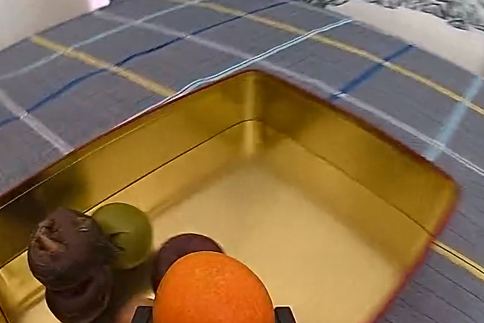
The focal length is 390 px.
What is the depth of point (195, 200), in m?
0.254
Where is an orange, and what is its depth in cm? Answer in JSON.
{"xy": [213, 313], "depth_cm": 9.8}
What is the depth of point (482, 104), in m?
0.339
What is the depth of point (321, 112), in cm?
25.0
